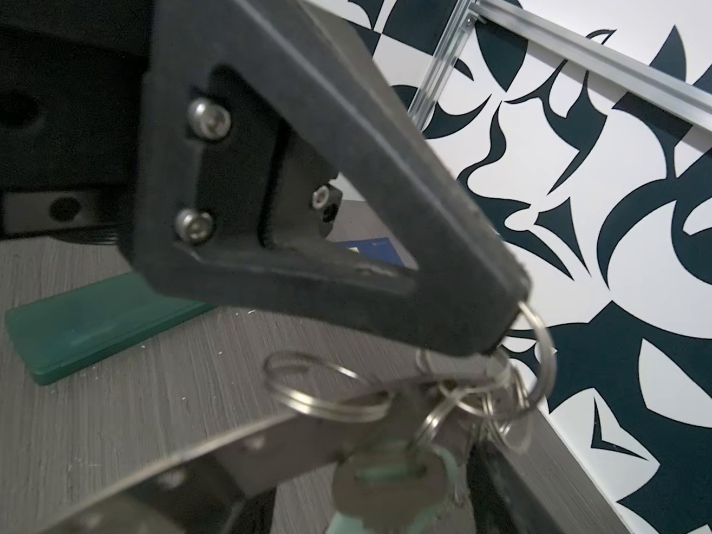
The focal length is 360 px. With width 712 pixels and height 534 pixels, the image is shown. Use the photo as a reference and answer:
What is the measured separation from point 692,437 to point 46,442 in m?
0.662

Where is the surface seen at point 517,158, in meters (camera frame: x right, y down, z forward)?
(0.274, -0.172, 0.591)

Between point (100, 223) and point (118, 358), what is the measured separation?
1.110 feet

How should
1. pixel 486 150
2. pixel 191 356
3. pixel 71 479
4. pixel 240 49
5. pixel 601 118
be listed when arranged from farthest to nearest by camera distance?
pixel 486 150
pixel 601 118
pixel 191 356
pixel 71 479
pixel 240 49

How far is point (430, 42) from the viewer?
2.182 ft

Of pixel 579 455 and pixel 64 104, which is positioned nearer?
pixel 64 104

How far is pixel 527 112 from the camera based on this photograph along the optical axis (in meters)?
0.570

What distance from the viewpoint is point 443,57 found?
67.8cm

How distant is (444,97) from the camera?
2.328 feet

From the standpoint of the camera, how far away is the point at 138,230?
82 millimetres

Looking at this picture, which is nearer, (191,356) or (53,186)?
(53,186)

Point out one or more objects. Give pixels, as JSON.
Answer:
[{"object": "thin metal band", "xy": [195, 461]}, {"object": "keys", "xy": [386, 479]}]

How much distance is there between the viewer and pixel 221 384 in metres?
0.389

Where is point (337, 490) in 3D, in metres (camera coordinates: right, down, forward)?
(-0.004, 0.044, 0.080)

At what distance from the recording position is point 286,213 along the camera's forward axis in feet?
0.307

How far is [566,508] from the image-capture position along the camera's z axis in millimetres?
437

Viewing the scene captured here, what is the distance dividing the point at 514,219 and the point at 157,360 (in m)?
0.543

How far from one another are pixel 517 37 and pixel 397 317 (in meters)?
0.682
